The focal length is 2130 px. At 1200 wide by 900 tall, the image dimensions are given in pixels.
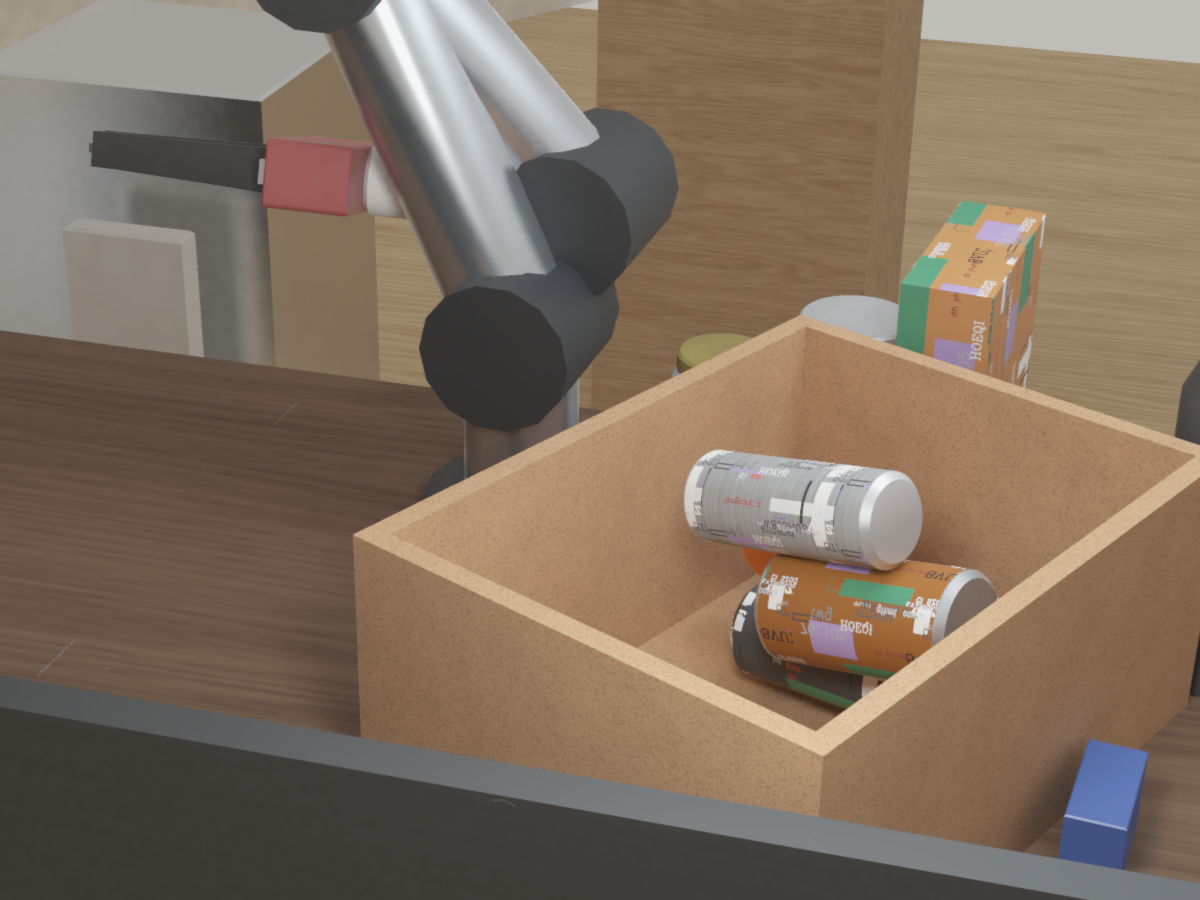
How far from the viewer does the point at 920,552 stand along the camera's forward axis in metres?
1.372

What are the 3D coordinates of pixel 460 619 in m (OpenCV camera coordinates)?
(-0.071, 0.086, 1.080)

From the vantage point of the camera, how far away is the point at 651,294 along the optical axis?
11.021ft

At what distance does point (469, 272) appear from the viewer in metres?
1.356

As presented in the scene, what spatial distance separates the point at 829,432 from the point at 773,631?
0.244m

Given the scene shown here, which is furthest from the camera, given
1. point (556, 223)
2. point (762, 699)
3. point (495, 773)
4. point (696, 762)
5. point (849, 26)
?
point (849, 26)

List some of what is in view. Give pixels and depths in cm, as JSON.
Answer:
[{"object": "can", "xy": [804, 508], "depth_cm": 114.0}]

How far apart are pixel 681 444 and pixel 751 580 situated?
15.0 cm

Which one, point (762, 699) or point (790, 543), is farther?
point (762, 699)

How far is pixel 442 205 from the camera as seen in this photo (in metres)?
1.342

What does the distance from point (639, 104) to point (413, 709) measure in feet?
7.229

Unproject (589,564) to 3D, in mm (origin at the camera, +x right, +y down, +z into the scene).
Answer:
(-6, 68, 1266)

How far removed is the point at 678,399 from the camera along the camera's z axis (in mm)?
1285

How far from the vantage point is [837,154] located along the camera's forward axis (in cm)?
317.9

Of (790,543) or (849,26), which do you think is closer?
(790,543)

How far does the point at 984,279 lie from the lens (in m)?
1.350

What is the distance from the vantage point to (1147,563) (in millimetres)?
1170

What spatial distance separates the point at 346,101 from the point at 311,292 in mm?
244
